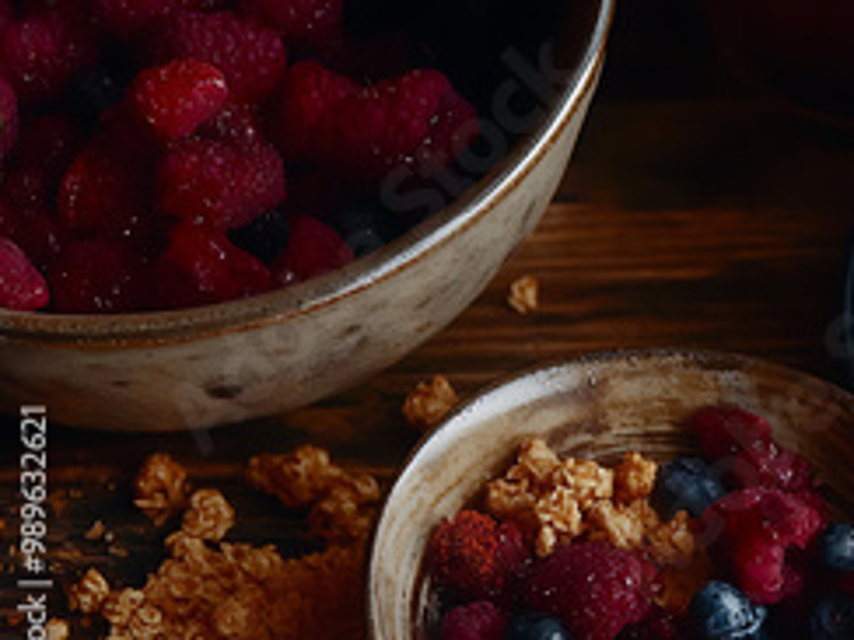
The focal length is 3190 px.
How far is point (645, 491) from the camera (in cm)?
62.8
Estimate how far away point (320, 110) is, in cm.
61.9
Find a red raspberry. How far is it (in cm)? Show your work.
Position in the image: (589, 589)
Edges: (519, 589), (656, 589)
Size in pixels = 656 - 519 = 137 px
Physical size ~ 2.6 cm
Distance = focal length * physical size / size in pixels = 3190 * 2.6 / 137 = 60.5 cm
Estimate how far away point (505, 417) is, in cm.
62.4
